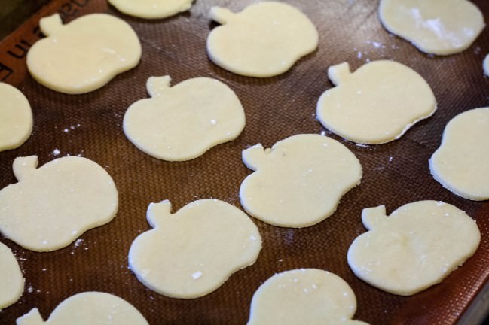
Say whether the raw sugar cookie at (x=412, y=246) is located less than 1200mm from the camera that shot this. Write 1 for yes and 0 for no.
1
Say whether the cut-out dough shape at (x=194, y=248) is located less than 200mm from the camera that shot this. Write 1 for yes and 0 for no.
0
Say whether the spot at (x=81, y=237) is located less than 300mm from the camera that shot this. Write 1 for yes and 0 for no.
0
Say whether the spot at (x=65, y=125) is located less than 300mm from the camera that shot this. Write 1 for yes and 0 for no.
0
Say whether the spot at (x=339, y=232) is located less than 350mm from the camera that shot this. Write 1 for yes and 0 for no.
0
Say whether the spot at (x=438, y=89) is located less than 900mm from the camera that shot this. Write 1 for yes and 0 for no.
1
